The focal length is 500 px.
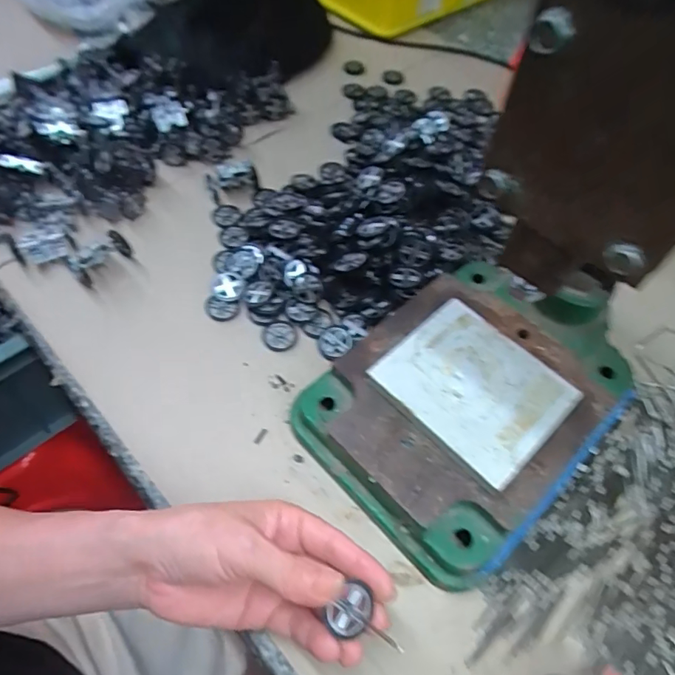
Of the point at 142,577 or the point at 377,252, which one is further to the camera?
the point at 377,252

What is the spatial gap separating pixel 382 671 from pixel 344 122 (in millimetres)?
508

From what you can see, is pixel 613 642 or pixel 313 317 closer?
pixel 613 642

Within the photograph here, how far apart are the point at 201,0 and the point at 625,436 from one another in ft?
1.951

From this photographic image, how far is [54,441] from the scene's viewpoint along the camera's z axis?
0.619 metres

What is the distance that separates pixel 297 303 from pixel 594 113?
279 mm

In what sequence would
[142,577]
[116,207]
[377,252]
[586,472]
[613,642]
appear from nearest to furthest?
[142,577], [613,642], [586,472], [377,252], [116,207]

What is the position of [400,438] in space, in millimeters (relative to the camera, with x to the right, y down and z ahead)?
(40, 64, 316)

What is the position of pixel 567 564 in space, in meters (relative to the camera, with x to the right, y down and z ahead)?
(0.145, 0.143, 0.314)

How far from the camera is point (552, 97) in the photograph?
164mm

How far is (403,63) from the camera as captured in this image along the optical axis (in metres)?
0.658

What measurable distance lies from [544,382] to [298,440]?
0.172m

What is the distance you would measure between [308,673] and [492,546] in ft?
0.414

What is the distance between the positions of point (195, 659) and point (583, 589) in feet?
1.289

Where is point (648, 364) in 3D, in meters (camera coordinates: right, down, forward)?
(0.250, 0.022, 0.400)

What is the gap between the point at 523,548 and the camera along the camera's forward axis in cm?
31.6

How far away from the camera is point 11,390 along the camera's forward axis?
22.22 inches

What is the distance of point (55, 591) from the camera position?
10.60 inches

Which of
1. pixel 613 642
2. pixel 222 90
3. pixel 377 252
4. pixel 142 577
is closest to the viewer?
pixel 142 577

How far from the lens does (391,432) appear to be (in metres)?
0.317

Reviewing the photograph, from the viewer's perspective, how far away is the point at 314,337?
403 millimetres

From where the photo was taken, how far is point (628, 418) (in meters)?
0.371

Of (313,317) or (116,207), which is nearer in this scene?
(313,317)
